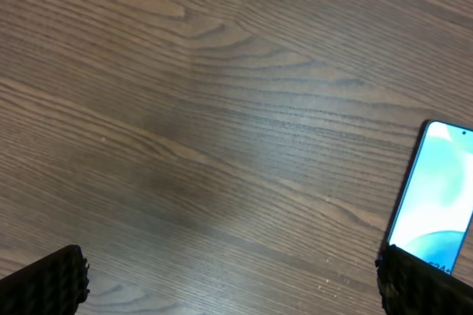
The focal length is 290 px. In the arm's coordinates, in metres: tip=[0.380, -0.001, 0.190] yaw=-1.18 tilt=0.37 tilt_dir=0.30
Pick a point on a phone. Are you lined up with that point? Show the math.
Phone: pixel (457, 149)
Where the gripper would land: (217, 177)
Offset right in the picture ≈ 0.237 m
Offset up in the picture ≈ 0.031 m
Picture right, in the arm's axes = (cos(yaw), sin(yaw)) = (cos(-1.18), sin(-1.18)) = (0.381, -0.925)
Picture up, in the arm's axes = (-sin(yaw), cos(yaw)) = (0.925, 0.381)
Move = offset right × picture right + offset up × picture up = 0.237 × (0.381, -0.925) + 0.031 × (0.925, 0.381) = (0.119, -0.207) m
Target = tip + move = (0.380, -0.001) + (0.119, -0.207) = (0.499, -0.208) m
Length of the move = √(0.119² + (-0.207)²) = 0.239 m
Lined up (within 0.02 m)? 0.239 ≥ 0.02, so no
